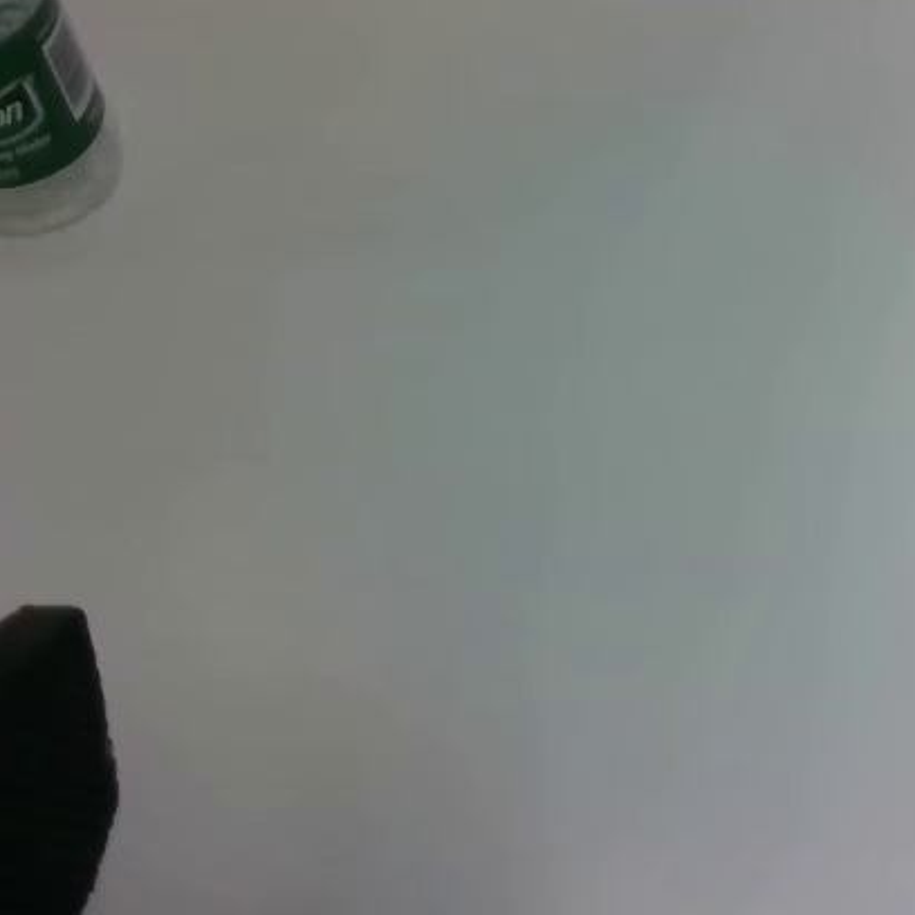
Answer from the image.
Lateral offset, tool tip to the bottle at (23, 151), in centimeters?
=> Roughly 16.7 cm to the left for the bottle at (23, 151).
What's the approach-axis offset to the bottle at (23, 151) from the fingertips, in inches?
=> Around 10.3 in to go.
